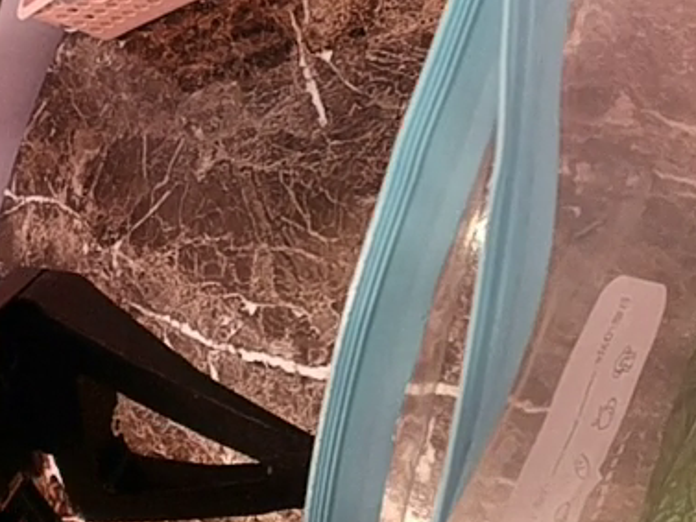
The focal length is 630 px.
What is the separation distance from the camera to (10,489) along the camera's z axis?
0.13 meters

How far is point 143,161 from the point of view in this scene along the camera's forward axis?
1.341 ft

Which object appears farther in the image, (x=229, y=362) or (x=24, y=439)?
(x=229, y=362)

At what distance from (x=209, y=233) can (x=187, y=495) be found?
0.768 ft

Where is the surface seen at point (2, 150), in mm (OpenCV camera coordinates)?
(-338, -108, 551)

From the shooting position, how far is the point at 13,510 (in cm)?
12.8

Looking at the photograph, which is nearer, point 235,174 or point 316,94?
point 316,94

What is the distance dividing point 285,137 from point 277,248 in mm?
60

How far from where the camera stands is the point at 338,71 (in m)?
0.32

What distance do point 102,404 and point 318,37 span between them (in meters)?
0.25

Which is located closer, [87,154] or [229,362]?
[229,362]

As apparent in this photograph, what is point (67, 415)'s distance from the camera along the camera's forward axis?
0.13 m

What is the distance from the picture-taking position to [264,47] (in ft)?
1.18

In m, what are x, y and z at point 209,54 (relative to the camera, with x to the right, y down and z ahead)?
(-0.091, -0.132, 0.388)

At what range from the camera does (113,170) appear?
430 mm

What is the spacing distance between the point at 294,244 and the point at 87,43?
1.059 ft

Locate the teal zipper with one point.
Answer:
(453,203)

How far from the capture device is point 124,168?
42.2 cm
